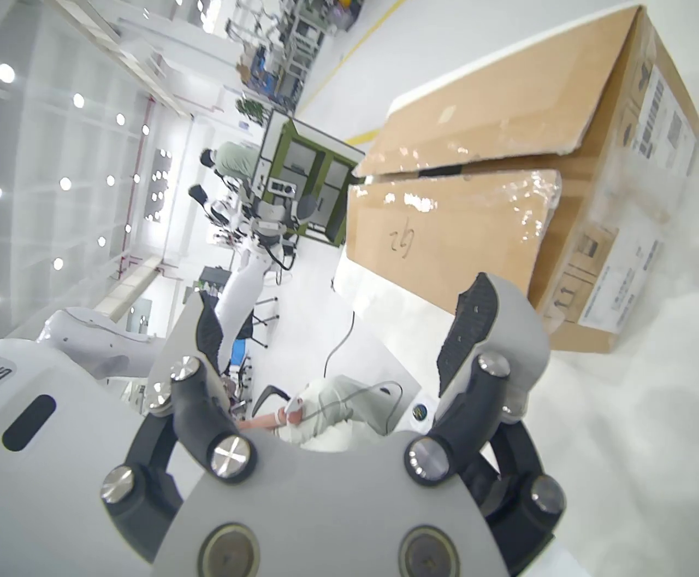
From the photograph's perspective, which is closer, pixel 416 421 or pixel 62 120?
pixel 416 421

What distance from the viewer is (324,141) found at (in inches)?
79.42

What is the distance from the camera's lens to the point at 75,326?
0.41m

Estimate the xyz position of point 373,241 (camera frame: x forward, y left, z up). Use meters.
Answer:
(0.355, -0.047, 0.054)

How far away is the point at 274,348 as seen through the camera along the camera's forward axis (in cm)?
362.6

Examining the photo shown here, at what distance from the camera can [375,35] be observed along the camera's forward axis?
293.6 centimetres

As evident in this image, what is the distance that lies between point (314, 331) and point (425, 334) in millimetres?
2183

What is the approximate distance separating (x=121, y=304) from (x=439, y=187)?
6.23 meters

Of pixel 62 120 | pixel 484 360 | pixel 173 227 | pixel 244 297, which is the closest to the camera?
pixel 484 360

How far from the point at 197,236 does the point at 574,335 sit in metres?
6.49

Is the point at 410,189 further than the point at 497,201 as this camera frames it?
Yes

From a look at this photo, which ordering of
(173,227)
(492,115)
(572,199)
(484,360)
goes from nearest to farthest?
(484,360), (572,199), (492,115), (173,227)

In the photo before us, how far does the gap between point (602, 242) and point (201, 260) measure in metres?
6.43

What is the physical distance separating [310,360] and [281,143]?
187.3 cm

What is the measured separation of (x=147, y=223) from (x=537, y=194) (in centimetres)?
701.9

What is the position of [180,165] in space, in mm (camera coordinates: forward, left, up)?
(5773, 3605, 2638)

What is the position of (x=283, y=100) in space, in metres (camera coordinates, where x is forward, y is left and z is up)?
(5.719, 1.245, 4.089)

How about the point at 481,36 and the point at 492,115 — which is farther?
the point at 481,36

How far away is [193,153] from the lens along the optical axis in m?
5.80

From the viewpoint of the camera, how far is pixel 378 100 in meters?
2.47

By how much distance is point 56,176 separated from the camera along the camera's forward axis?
3579 millimetres

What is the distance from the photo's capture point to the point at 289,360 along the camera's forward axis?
299.1 cm

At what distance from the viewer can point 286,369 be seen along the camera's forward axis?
2.98 meters
